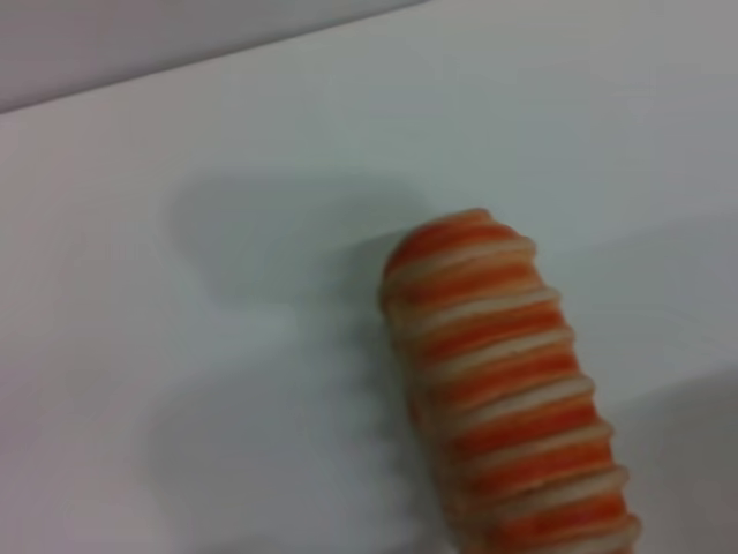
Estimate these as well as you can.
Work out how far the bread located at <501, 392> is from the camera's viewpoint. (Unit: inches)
8.8 in.
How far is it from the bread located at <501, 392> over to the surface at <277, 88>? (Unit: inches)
6.8 in.
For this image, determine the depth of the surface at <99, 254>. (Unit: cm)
28.7 cm.
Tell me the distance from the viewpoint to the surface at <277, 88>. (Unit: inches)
12.4 in.
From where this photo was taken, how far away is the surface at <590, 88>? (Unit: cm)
32.2 cm.
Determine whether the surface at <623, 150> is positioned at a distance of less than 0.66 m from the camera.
Yes.
